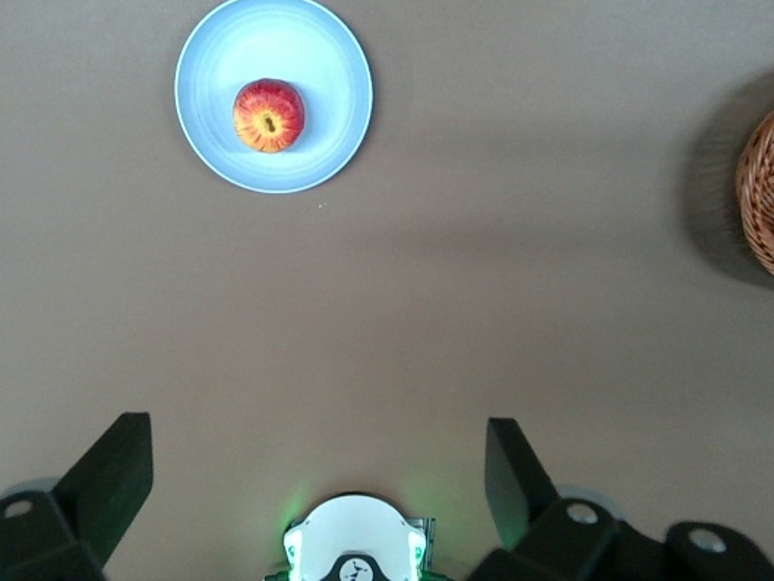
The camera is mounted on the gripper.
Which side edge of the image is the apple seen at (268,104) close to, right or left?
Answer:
left
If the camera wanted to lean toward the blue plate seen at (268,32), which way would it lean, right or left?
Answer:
left
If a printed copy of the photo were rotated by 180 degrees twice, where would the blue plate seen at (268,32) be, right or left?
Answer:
left
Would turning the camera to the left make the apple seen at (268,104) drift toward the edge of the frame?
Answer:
no
